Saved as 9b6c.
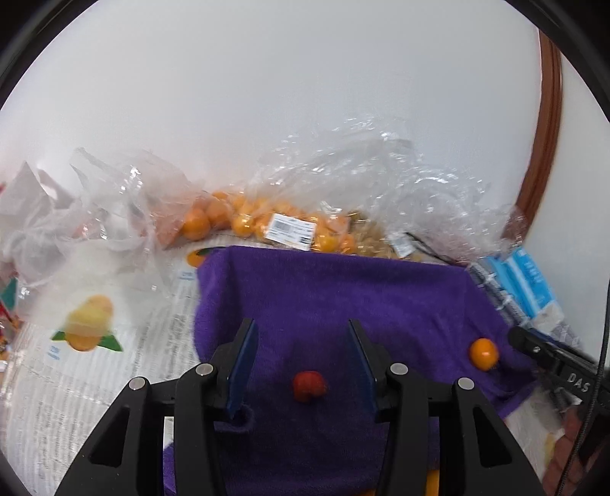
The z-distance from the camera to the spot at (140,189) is 5.5 in.
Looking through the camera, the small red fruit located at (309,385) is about 5.5 in away.
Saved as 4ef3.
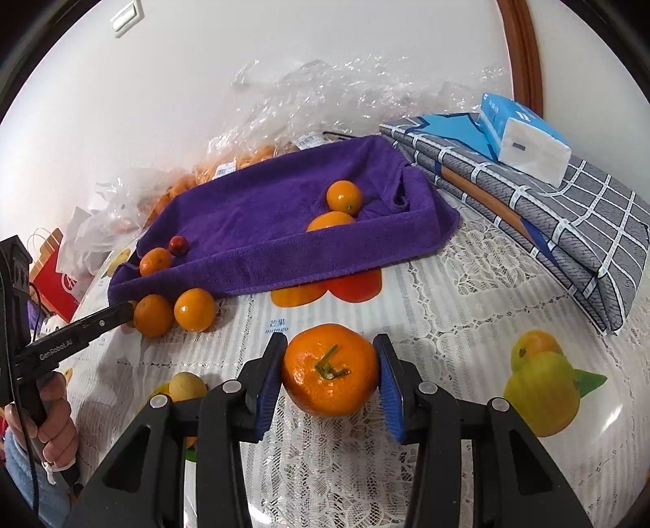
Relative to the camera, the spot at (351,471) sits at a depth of 3.6 in.
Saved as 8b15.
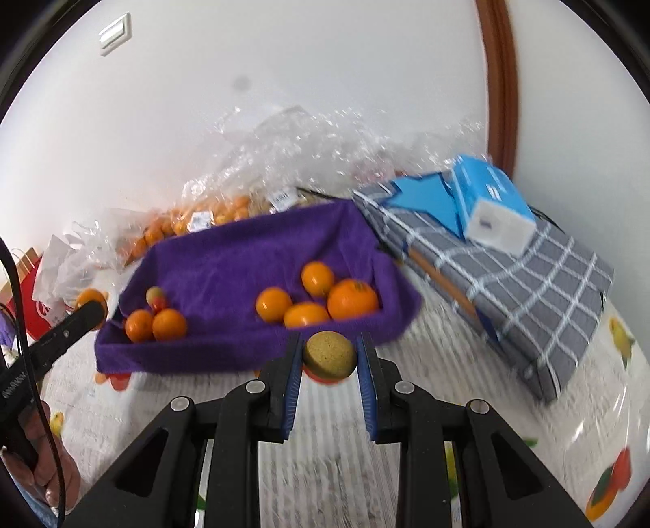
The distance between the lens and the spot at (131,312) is 9.7 in.
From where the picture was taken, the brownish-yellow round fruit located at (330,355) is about 4.1 in away.
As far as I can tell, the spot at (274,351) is 7.5 in from the camera.
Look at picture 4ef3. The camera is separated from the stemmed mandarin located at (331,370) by 3.7 in.
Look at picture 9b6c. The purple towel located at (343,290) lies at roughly 9.7 in from the camera.
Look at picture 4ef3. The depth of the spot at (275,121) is 15.1 in.
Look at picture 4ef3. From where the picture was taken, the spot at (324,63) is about 13.4 in away.
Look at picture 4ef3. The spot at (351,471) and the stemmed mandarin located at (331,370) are 2.2 in apart.
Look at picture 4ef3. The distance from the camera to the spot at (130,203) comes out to 11.9 in.
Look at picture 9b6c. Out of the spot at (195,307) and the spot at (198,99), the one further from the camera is the spot at (198,99).
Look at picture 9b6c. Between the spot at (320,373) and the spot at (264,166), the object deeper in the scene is the spot at (264,166).
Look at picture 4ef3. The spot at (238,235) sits 9.9 in from the camera.
